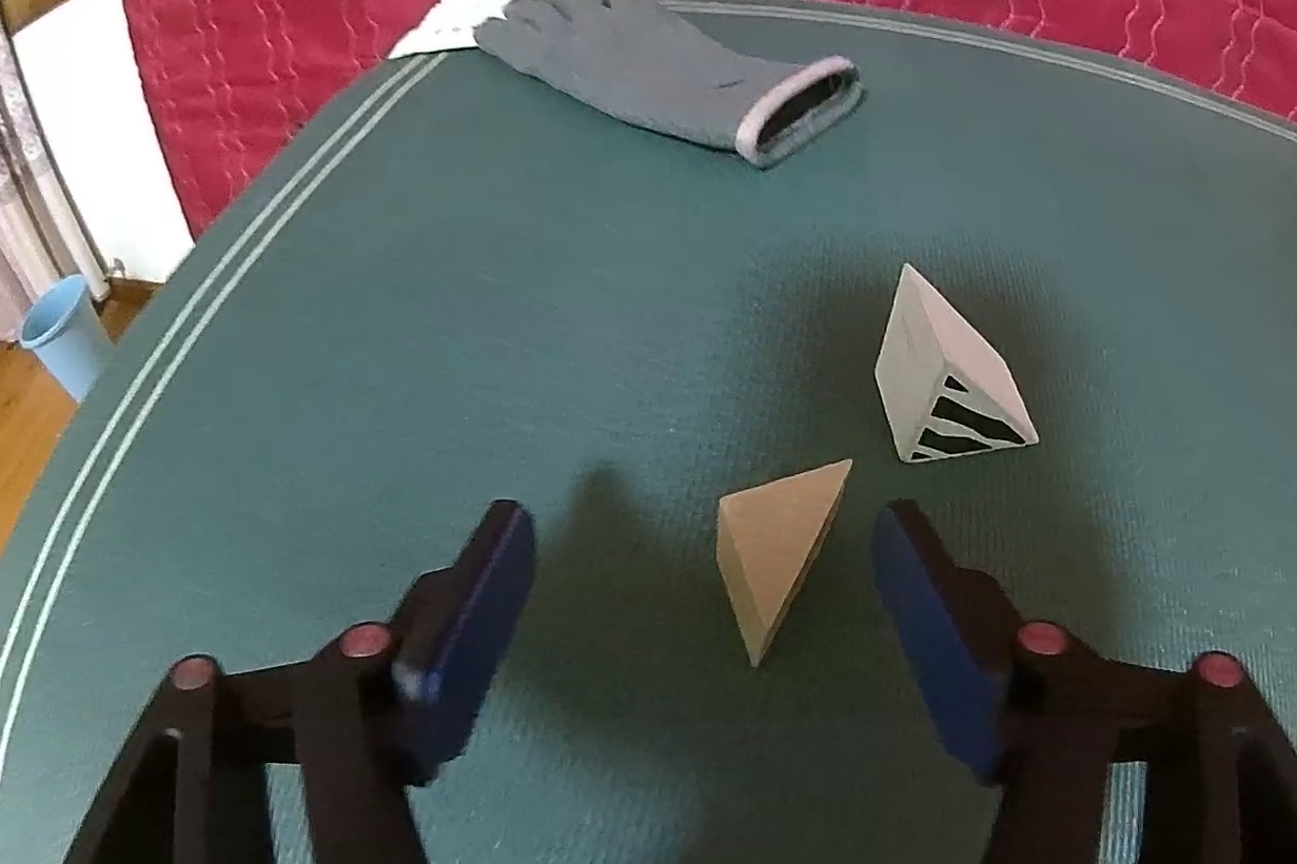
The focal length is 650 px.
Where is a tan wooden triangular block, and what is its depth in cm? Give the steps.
Pixel: (771, 528)
Endpoints: (718, 521), (809, 566)
Size in the image = √((809 - 718)² + (566 - 521)²) = 102 px
True size ≈ 1.8 cm
Depth = focal length · true size / size in the image = 650 · 1.8 / 102 = 11.5 cm
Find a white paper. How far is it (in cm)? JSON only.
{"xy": [462, 4], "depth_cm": 36.9}
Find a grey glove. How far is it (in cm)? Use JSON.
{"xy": [608, 47], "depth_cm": 27.7}
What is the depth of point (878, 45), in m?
0.335
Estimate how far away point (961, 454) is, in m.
0.157
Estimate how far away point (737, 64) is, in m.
0.282
